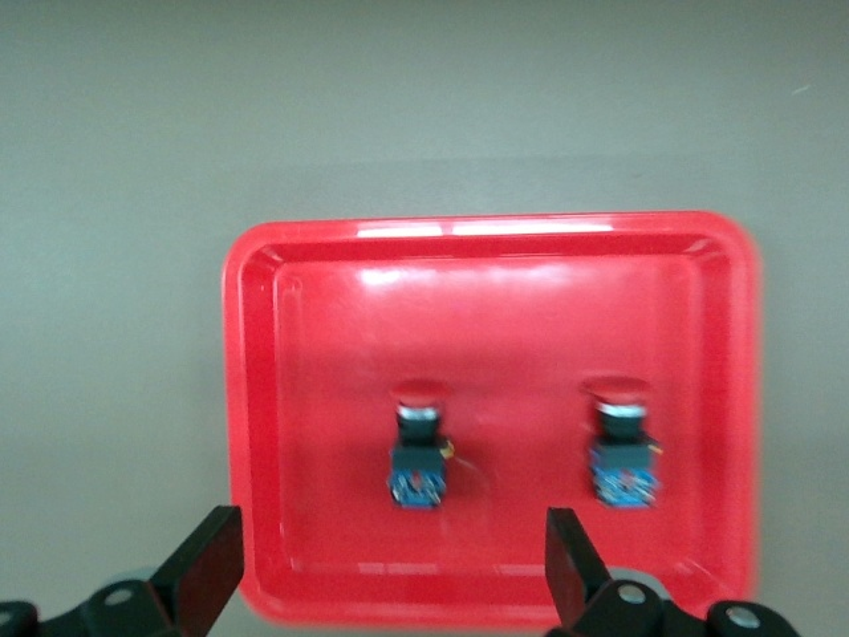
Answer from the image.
Prompt: How far left or right, up or down, and forward or back must the fingertips move to reach the red tray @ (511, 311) (cm)? A rough figure will do.
Response: right by 6, then up by 6, then forward by 18

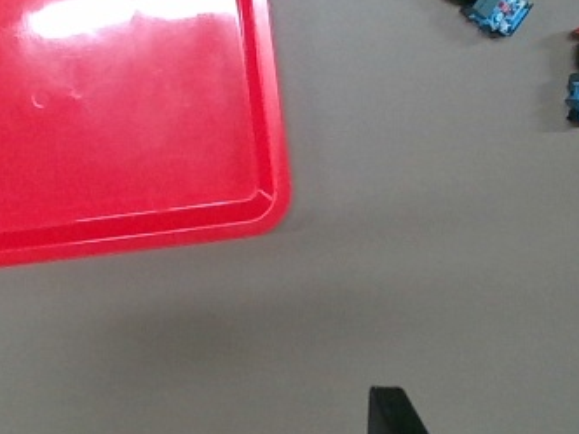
Prompt: How far left or right, up or down, and forward or back must the fingertips move to reach the red tray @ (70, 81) (cm)? A rough figure will do.
Response: left by 11, then up by 8, then forward by 41

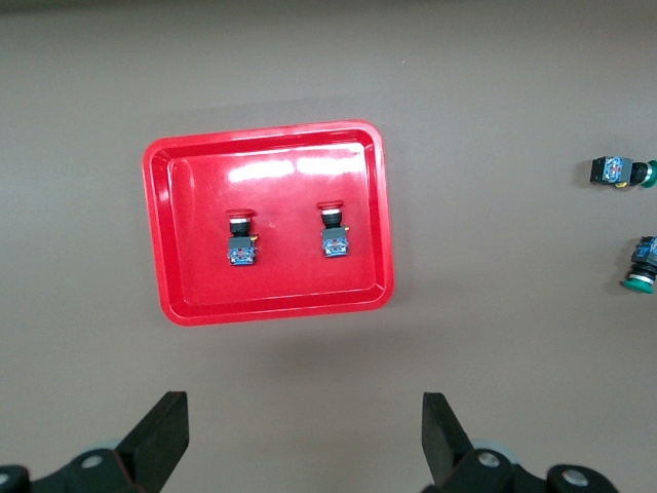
Prompt: How far left or right, up or down, and forward or back must the fingertips move to reach the red tray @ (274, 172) (cm)? A rough figure will do.
Response: left by 7, then up by 14, then forward by 42

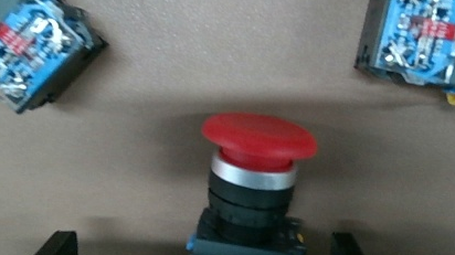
Prompt: How far left or right, up or down, and forward or back must the fingertips move to reach the red-capped button @ (264, 144) (cm)? A rough figure will do.
Response: right by 2, then up by 5, then back by 3

